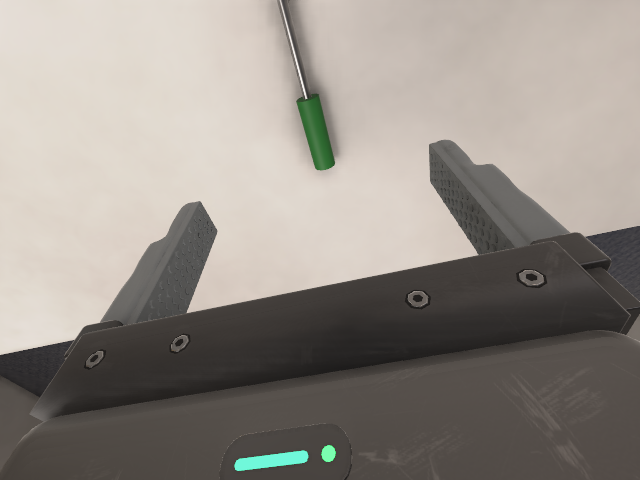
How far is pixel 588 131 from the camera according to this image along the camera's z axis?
0.770ft

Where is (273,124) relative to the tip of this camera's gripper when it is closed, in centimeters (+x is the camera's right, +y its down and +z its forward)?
(-3.1, -6.0, 7.3)

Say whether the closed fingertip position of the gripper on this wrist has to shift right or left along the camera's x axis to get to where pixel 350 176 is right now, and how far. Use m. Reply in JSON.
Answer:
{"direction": "right", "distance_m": 0.028}

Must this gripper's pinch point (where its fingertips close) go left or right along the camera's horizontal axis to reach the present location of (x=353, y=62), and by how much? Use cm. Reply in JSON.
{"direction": "right", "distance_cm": 2.5}

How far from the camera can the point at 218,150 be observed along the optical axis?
23.4 centimetres

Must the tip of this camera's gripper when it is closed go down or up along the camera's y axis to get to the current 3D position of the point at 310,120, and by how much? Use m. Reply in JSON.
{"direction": "up", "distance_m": 0.057}

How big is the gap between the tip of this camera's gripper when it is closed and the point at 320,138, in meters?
0.080

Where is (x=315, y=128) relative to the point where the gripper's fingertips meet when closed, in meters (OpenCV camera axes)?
(0.000, -0.052, 0.060)

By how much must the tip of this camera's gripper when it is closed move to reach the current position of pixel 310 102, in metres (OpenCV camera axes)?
(-0.003, -0.066, 0.050)

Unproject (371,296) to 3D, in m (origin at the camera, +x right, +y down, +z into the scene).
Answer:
(0.010, 0.012, 0.063)

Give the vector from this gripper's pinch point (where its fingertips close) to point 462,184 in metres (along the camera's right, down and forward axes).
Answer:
(0.053, 0.005, -0.043)

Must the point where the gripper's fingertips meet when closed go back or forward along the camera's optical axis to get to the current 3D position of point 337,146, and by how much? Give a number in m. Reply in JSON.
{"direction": "forward", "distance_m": 0.085}

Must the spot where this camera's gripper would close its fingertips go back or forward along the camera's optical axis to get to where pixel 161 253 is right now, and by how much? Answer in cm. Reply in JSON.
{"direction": "back", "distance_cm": 3.1}

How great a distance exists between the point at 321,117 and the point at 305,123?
0.46 inches

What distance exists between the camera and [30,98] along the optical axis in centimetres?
20.8

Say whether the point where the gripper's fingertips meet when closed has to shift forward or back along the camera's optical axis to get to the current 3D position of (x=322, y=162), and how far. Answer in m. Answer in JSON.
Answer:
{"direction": "forward", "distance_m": 0.076}

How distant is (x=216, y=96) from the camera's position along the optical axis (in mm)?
211

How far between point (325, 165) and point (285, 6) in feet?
0.317

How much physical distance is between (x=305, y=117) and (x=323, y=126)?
0.014 metres

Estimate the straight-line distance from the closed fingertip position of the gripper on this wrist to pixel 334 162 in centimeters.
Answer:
9.0
